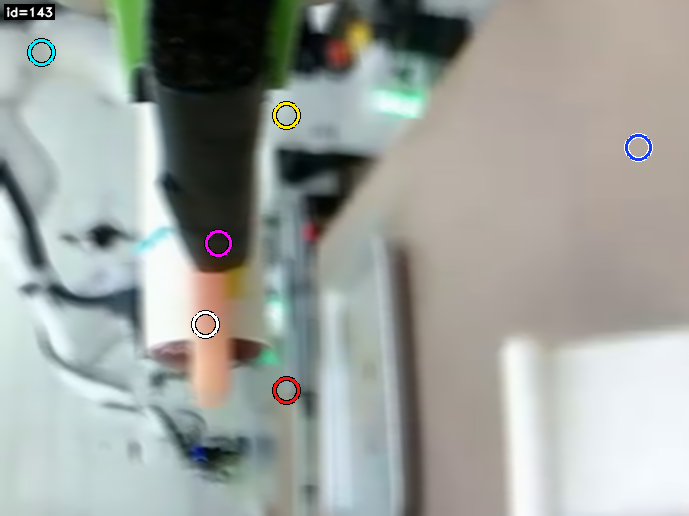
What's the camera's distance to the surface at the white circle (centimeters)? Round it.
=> It's 20 cm away.
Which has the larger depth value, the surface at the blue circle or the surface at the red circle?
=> The surface at the red circle, it's more distant.
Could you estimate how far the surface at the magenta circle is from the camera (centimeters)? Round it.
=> About 17 cm.
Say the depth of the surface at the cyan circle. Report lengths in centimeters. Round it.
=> It's 99 cm away.
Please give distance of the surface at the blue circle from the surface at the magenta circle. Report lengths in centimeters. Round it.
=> Roughly 35 cm.
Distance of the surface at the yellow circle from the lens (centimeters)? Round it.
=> I'd estimate 109 cm.
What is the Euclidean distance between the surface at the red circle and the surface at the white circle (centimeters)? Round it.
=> 204 cm or so.
